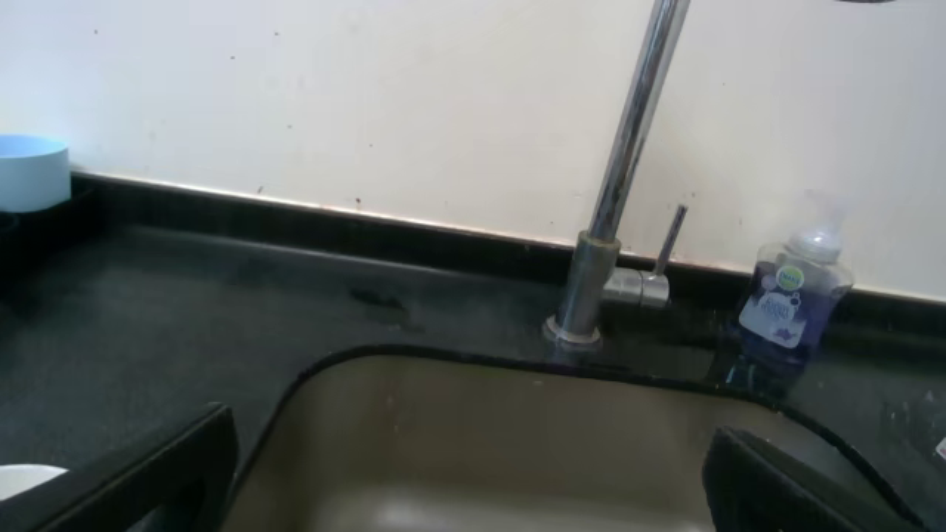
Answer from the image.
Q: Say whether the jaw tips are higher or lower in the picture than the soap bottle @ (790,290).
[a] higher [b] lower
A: b
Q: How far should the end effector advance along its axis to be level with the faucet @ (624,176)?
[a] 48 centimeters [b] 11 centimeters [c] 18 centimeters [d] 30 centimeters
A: d
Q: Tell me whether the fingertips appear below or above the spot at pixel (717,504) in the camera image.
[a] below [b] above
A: b
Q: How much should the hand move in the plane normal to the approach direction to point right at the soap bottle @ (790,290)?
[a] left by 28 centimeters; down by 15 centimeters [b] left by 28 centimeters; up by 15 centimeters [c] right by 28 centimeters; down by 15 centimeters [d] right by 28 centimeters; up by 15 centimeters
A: c
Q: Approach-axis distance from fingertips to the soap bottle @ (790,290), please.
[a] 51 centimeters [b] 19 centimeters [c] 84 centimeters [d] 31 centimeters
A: d
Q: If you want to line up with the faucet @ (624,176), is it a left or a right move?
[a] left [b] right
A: b
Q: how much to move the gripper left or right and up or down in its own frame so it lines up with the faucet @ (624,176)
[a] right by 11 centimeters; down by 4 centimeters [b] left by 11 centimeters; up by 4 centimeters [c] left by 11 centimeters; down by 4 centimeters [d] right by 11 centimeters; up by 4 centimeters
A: a
